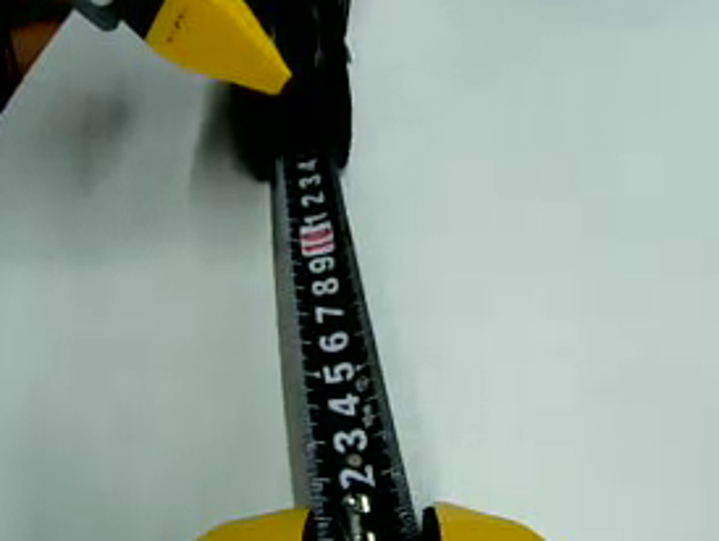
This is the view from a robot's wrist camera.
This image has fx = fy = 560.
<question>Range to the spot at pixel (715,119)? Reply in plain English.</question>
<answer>The spot at pixel (715,119) lies at roughly 0.224 m from the camera.</answer>
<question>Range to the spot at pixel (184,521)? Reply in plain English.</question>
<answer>The spot at pixel (184,521) lies at roughly 0.139 m from the camera.</answer>
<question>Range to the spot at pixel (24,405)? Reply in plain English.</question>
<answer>The spot at pixel (24,405) lies at roughly 0.165 m from the camera.</answer>
